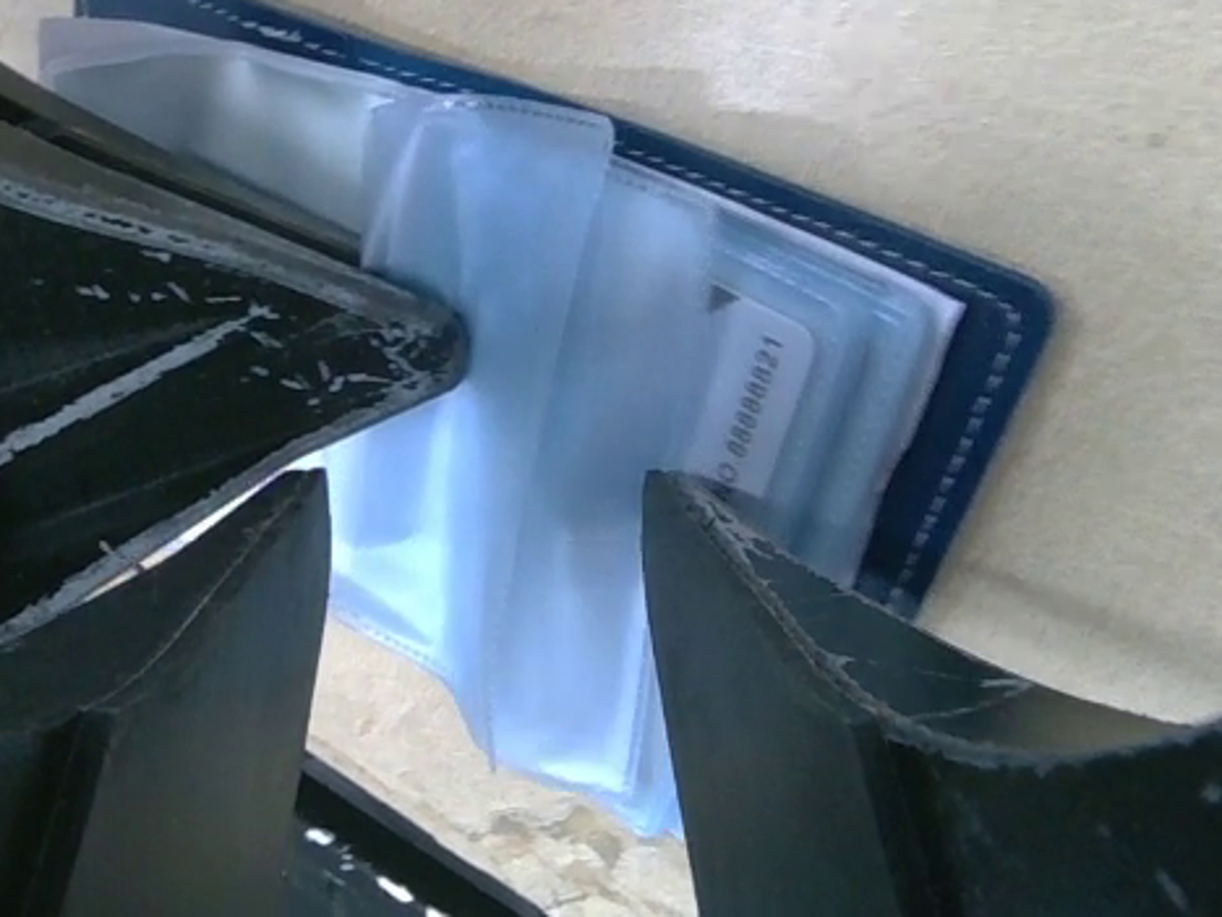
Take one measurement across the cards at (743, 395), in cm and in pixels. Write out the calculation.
Physical size ≈ 1.1 cm
Endpoints: (707, 384), (794, 411)
Apparent size = √((794 − 707)² + (411 − 384)²) = 91 px
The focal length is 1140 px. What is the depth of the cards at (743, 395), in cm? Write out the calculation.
Depth = focal length × physical size / apparent size = 1140 × 1.1 / 91 = 13.8 cm
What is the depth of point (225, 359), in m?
0.147
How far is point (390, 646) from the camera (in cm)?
19.9
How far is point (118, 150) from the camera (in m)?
0.146
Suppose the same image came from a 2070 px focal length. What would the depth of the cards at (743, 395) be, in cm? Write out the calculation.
Depth = focal length × physical size / apparent size = 2070 × 1.1 / 91 = 25.0 cm
